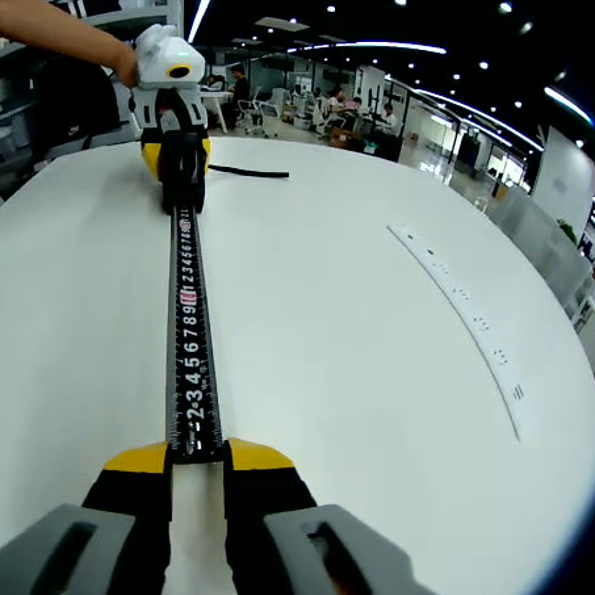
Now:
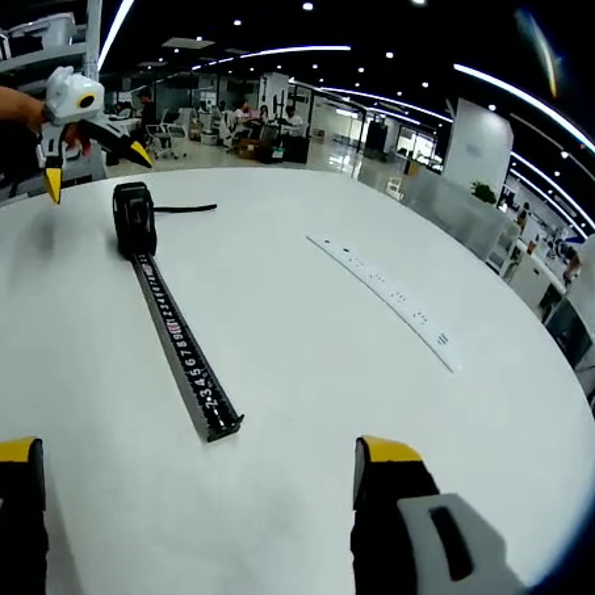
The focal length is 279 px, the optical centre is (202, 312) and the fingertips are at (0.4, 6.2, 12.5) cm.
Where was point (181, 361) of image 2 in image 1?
[179, 344]
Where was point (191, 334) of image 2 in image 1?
[206, 310]
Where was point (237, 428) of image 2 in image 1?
[218, 457]
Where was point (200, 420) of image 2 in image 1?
[170, 432]
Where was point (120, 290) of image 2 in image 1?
[152, 248]
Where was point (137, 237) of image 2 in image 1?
[180, 187]
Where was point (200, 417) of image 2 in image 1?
[172, 427]
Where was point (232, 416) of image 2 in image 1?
[215, 440]
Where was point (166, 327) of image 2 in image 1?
[177, 295]
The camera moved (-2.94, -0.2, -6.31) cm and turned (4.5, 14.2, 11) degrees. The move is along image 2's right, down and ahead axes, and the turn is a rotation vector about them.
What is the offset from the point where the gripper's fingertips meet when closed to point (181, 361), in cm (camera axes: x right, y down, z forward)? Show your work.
In image 1: (179, 344)
Lens distortion: small
With the camera's turn undone = (179, 344) rotated by (-4.5, -14.2, -11) degrees = (115, 380)
Parallax in x = 115 − 181 = -66 px
Pixels from centre = 115 − 202 = -87 px
Depth = (focal length × move right − pixels from centre × move ahead) / parallax = (279 × (-2.94) − (-87) × (-6.31)) / (-66) = (-820.26 − 548.97) / (-66) = -1369.23 / (-66) = 20.7 cm
Right of the camera = (x − centre x) × depth / focal length = (181 − 202) × 20.7 / 279 = -1.6 cm
Down from the camera = (y − centre y) × depth / focal length = (361 − 312) × 20.7 / 279 = 3.6 cm
Offset = (right, down, depth) − fingertips = (-1.6, 3.6, 20.7) − (0.4, 6.2, 12.5) = (-2.0, -2.6, 8.2) cm
Between the fingers? no
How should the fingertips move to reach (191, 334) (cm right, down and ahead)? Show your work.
In image 1: (206, 310)
Lens distortion: small
With the camera's turn undone = (206, 310) rotated by (-4.5, -14.2, -11) degrees = (138, 338)
Parallax in x = 138 − 191 = -53 px
Pixels from centre = 138 − 202 = -64 px
Depth = (focal length × move right − pixels from centre × move ahead) / parallax = (279 × (-2.94) − (-64) × (-6.31)) / (-53) = (-820.26 − 403.84) / (-53) = -1224.1 / (-53) = 23.1 cm
Right of the camera = (x − centre x) × depth / focal length = (191 − 202) × 23.1 / 279 = -0.9 cm
Down from the camera = (y − centre y) × depth / focal length = (334 − 312) × 23.1 / 279 = 1.8 cm
Offset = (right, down, depth) − fingertips = (-0.9, 1.8, 23.1) − (0.4, 6.2, 12.5) = (-1.3, -4.4, 10.6) cm
Between the fingers? no
